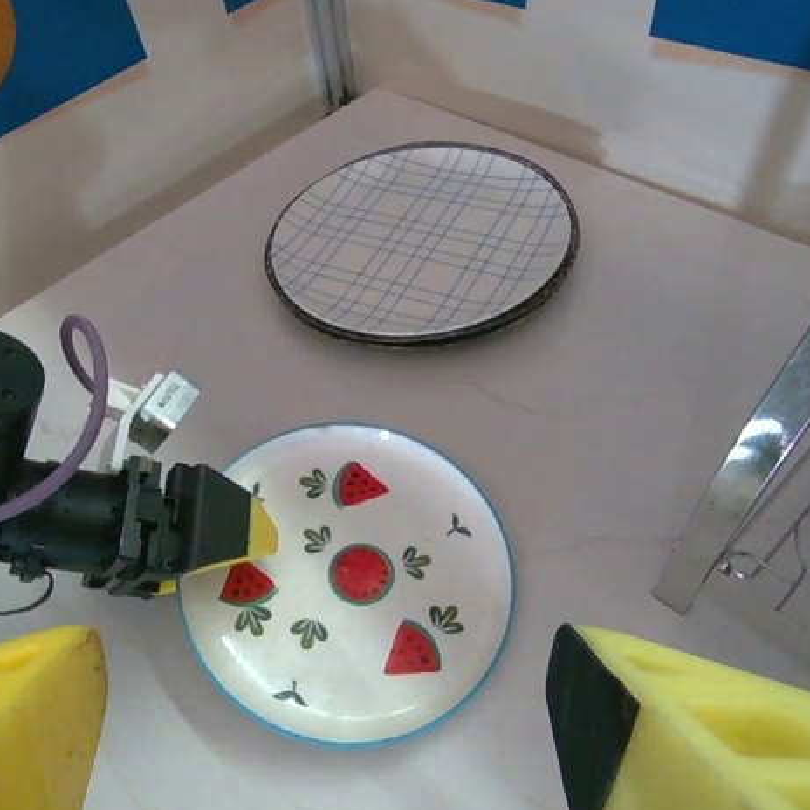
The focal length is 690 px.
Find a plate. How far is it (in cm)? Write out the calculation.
Pixel: (355, 634)
Edge pixels: (291, 733), (415, 441)
Span in the image = √((415 - 291)² + (733 - 441)²) = 317 px
Real span ≈ 20.5 cm
Distance from the camera = focal length × real span / span in the image = 690 × 20.5 / 317 = 44.6 cm
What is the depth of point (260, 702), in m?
0.399
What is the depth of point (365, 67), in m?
0.848
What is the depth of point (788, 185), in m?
0.555
